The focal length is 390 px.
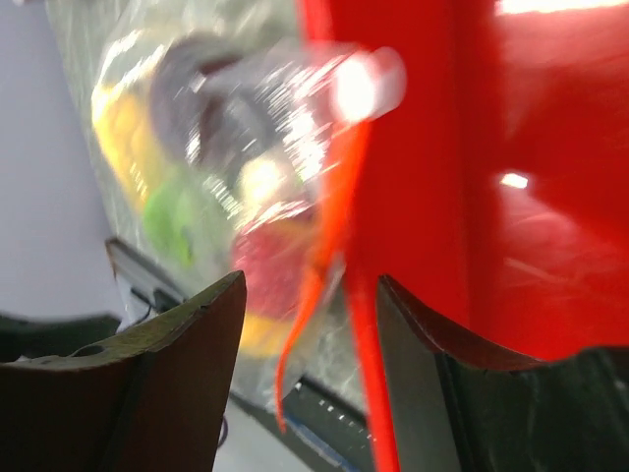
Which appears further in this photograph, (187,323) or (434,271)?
(434,271)

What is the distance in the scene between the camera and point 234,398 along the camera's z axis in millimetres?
526

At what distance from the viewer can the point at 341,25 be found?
0.138m

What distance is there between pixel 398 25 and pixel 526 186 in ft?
0.299

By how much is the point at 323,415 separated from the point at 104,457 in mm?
350

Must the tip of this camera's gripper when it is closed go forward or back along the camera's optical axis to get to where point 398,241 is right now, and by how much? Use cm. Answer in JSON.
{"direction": "forward", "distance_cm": 2.6}

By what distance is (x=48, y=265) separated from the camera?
64.6 centimetres

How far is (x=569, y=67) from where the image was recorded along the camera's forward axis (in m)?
0.150

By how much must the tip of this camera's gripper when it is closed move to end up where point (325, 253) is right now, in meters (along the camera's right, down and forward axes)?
(0.007, -0.011, 0.010)

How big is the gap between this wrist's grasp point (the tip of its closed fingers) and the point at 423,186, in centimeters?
7.3

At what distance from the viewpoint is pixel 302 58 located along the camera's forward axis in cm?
14.0

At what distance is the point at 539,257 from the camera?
0.597 feet

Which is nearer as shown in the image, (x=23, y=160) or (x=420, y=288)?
(x=420, y=288)

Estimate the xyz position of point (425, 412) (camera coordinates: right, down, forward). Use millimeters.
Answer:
(21, 36, 76)

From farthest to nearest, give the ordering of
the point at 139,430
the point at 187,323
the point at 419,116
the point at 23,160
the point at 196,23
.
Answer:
the point at 23,160 > the point at 196,23 > the point at 419,116 > the point at 187,323 > the point at 139,430

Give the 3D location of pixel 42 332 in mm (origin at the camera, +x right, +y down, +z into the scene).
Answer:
(-210, 74, 286)

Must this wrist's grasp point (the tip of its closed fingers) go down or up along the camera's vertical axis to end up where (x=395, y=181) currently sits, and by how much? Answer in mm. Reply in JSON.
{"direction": "up", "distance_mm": 41}

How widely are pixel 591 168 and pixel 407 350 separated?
0.123 m

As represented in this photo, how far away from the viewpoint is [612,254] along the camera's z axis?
161 mm

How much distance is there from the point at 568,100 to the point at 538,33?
0.097 feet

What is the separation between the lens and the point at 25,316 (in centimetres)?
64.4

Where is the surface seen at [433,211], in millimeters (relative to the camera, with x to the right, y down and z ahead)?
(55, -11, 189)

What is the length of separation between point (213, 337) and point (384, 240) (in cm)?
8.8

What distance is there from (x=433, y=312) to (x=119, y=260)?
711mm

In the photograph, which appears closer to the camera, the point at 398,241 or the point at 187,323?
the point at 187,323

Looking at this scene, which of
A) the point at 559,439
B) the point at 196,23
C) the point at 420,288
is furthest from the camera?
the point at 196,23

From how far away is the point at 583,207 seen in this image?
0.534ft
